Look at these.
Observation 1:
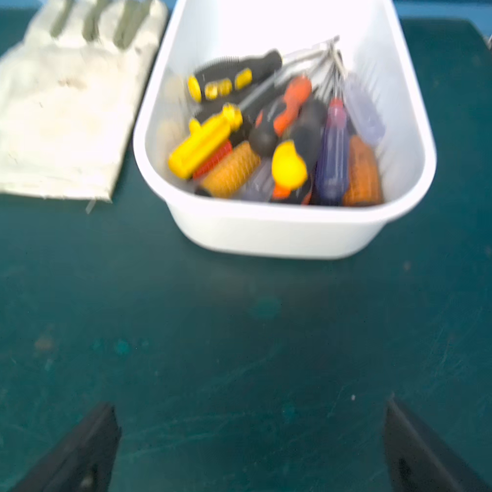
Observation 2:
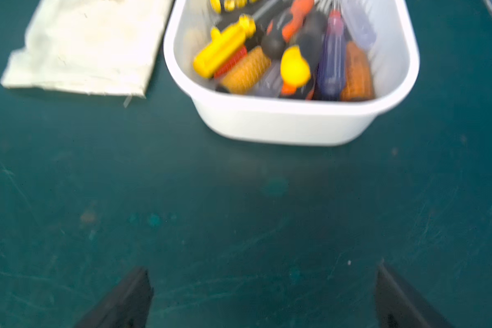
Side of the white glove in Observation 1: left.
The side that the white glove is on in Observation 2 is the left.
